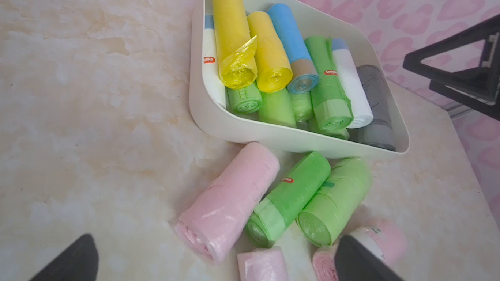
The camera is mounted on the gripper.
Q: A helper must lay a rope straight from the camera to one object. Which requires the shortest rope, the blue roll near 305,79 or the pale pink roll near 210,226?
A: The pale pink roll
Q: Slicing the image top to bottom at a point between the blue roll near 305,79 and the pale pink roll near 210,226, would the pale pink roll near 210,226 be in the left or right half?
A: Left
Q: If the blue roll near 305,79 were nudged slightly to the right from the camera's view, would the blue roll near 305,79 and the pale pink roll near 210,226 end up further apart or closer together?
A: Further apart
